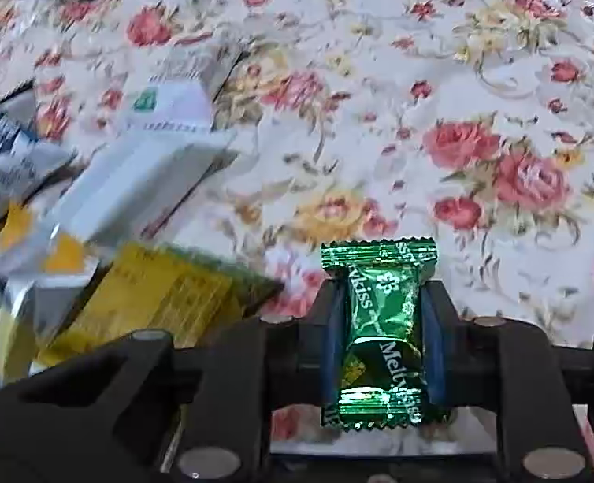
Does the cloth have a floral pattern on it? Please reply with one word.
Yes
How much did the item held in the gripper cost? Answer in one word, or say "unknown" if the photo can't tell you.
Unknown
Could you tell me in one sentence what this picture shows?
A black gripper holds a shiny green Meltykiss wrapper above a flower-patterned cloth, with several other wrapped packets lying on the left.
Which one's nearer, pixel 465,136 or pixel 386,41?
pixel 465,136
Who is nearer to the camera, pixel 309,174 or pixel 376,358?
pixel 376,358
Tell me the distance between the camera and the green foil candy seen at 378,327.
12.8 cm
